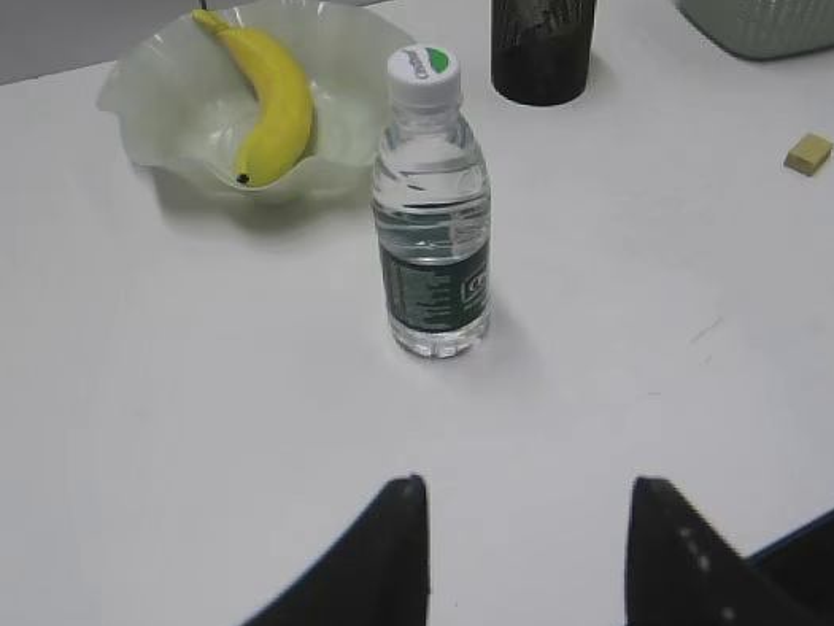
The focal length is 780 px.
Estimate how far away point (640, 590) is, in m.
0.11
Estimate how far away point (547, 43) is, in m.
0.57
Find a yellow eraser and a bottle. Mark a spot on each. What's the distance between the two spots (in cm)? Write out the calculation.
Yellow eraser: at (814, 150), depth ≈ 56.0 cm
Bottle: at (432, 189), depth ≈ 35.7 cm
Gap across the image ≈ 26.0 cm
Depth gap = 56.0 − 35.7 = 20.3 cm
Distance = √(gap across the image² + depth gap²) = √(26.0² + 20.3²) = 33.0 cm
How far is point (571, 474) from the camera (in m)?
0.40
